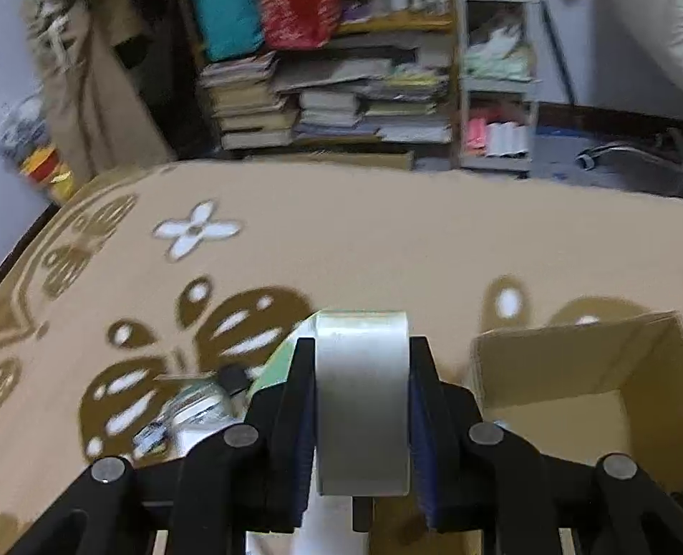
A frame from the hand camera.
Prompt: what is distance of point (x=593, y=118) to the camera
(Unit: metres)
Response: Approx. 1.210 m

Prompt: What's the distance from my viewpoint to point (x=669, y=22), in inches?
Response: Approx. 19.7 in

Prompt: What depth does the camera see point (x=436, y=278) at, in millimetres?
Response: Approx. 410 mm

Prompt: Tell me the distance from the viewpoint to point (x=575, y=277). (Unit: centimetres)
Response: Approx. 38.6 cm

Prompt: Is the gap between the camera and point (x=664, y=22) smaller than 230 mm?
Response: No

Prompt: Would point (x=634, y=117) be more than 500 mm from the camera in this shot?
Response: Yes

